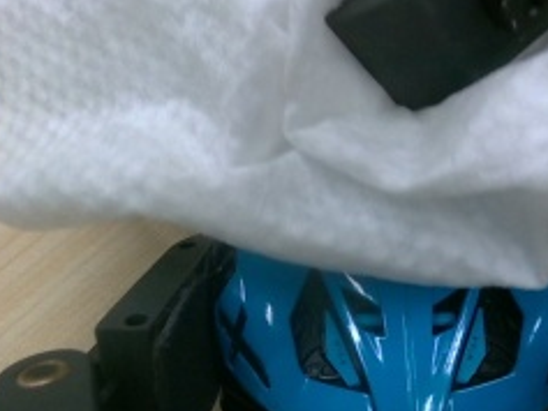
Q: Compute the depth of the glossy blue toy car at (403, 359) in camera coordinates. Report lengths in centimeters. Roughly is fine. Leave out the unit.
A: 7
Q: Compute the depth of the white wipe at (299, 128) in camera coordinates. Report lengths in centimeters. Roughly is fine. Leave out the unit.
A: 7
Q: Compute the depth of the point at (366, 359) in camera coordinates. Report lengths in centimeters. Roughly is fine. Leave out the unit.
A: 7
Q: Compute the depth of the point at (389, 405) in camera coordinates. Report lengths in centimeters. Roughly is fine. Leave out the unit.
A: 7
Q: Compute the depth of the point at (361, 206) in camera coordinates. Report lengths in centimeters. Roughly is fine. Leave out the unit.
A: 7
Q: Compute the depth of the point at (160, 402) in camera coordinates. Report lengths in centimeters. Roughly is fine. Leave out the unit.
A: 6
